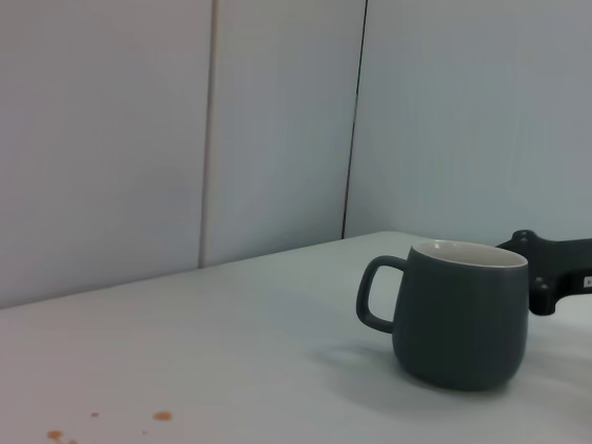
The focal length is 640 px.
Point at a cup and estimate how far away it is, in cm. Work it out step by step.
Position in the image: (457, 329)
Opposite edges: (356, 305), (526, 322)
Size in pixels = sqrt((526 - 356)**2 + (322 - 305)**2) = 171 px
Physical size ~ 12.4 cm
Distance = focal length * physical size / size in pixels = 640 * 12.4 / 171 = 46.4 cm
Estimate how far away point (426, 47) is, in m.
0.880
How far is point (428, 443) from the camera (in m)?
0.359
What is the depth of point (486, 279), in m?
0.418
